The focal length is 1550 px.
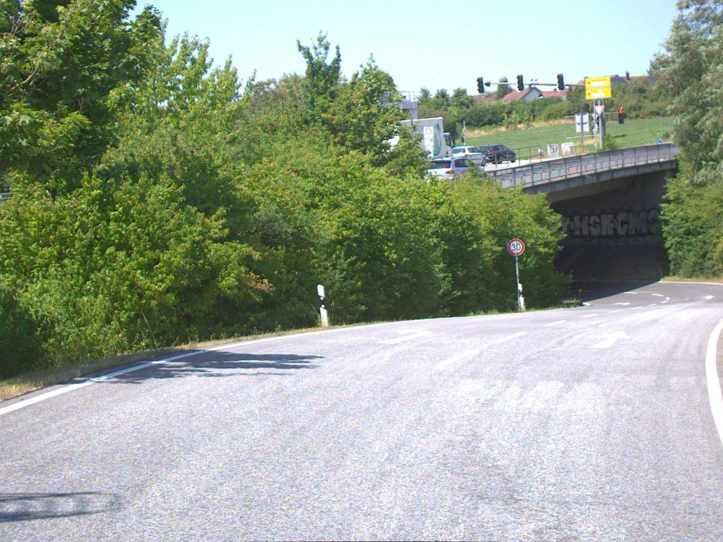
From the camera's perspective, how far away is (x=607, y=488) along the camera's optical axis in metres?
9.56

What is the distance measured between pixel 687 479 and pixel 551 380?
7049mm

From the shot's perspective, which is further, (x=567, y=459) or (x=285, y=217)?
(x=285, y=217)

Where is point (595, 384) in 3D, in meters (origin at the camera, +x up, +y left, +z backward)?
(-1.21, -2.49, -16.52)

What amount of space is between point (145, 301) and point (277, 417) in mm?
12094

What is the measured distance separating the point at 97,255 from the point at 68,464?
580 inches

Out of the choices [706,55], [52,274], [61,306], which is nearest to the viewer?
[61,306]

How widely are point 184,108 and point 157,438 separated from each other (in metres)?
25.2

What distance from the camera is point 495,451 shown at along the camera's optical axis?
11.1 metres

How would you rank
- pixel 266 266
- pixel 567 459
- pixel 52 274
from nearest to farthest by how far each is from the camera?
pixel 567 459 → pixel 52 274 → pixel 266 266

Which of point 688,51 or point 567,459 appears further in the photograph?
point 688,51

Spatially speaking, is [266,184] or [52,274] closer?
[52,274]

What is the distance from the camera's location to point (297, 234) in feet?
101

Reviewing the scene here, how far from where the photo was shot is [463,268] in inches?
1881

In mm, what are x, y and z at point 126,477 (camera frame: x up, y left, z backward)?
(-1275, 1459, -9630)

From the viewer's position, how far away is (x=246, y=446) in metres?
11.0

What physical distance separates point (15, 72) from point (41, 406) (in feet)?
12.5

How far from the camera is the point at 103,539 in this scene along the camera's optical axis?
7.72 m

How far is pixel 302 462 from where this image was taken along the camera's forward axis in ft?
34.0

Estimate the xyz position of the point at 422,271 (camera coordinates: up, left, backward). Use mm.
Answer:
(-22, -1625, -41150)

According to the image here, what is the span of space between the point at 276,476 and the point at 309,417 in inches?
126

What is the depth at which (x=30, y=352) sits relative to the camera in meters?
19.6

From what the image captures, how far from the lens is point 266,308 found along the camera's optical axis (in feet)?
101
